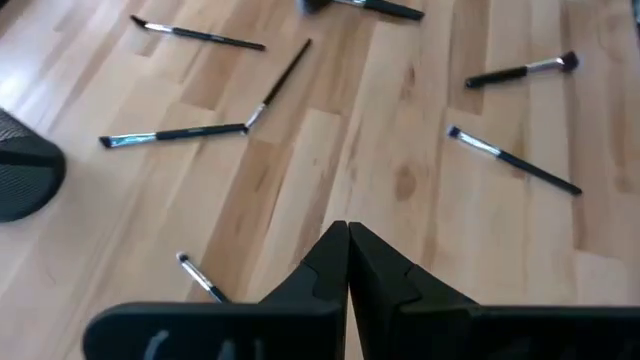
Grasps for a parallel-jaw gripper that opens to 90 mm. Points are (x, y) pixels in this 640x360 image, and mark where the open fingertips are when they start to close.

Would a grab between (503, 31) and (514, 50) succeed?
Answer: No

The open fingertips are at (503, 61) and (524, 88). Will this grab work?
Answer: Yes

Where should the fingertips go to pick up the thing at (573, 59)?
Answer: [[513, 62], [526, 83]]

